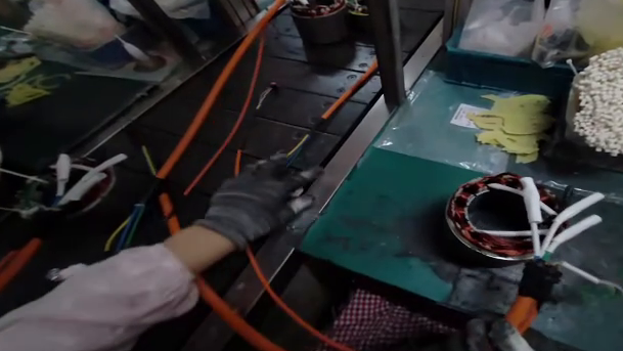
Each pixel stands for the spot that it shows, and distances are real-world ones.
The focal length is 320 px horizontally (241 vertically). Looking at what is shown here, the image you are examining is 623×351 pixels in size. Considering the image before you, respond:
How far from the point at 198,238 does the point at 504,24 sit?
66.0cm

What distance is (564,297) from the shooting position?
1.019ft

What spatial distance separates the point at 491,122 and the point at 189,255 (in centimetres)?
47.0

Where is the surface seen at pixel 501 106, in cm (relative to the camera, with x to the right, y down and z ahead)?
(31.7, -15.4, 47.7)

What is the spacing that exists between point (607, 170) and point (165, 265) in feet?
1.813

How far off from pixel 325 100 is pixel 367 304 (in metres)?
0.464

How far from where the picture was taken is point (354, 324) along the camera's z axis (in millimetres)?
477

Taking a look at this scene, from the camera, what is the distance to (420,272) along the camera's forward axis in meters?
0.378

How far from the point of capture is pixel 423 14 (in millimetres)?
674

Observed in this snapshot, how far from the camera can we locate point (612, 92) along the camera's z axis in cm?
28.8

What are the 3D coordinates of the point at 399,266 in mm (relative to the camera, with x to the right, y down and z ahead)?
(109, 148, 388)

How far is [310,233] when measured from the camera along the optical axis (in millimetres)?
443

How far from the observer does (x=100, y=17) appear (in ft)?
2.580

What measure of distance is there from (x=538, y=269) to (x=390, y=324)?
0.298 m

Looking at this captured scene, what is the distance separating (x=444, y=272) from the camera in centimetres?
37.1

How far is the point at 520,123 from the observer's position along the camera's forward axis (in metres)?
0.439

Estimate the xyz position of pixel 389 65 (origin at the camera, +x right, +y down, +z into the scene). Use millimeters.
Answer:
(113, -213, 440)
